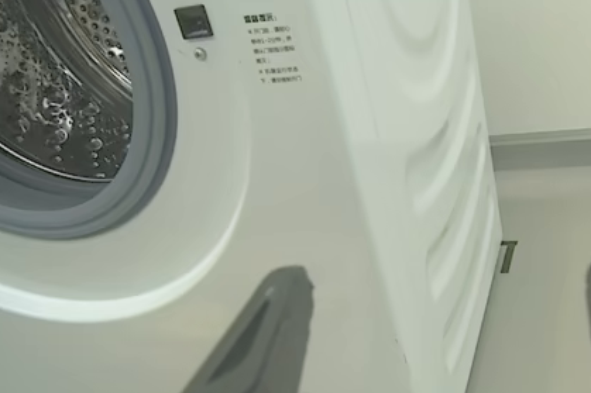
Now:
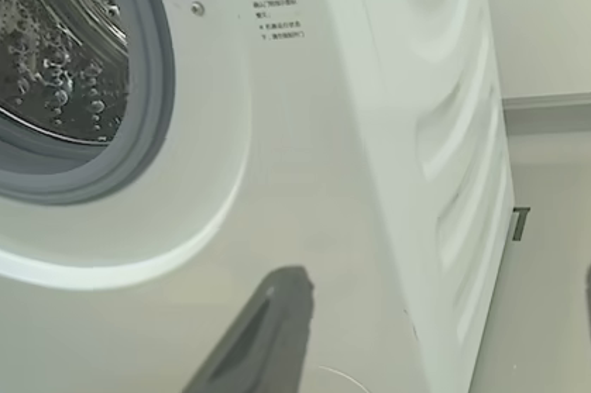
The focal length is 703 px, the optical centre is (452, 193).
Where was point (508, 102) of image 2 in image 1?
[494, 138]
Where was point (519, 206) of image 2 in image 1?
[507, 239]
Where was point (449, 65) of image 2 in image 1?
[437, 104]
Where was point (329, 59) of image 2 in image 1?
[324, 100]
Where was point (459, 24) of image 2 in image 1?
[446, 65]
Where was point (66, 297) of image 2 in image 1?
[64, 330]
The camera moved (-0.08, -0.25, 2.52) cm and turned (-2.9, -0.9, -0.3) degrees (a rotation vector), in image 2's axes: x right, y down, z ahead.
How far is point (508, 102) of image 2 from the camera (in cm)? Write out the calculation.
Match in image 1: (494, 138)
Lens distortion: small
Corrected for the turn = (494, 138) rotated by (2.9, 0.9, 0.3) degrees = (506, 102)
Shift in x = 506 - 508 = -2 px, too small to triangulate
Depth by eye ≈ 113.8 cm
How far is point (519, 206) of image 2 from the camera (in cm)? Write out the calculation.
Match in image 1: (507, 239)
Lens distortion: small
Corrected for the turn = (507, 239) rotated by (2.9, 0.9, 0.3) degrees = (518, 204)
Shift in y = 204 - 206 = -2 px, too small to triangulate
Depth by eye ≈ 100.4 cm
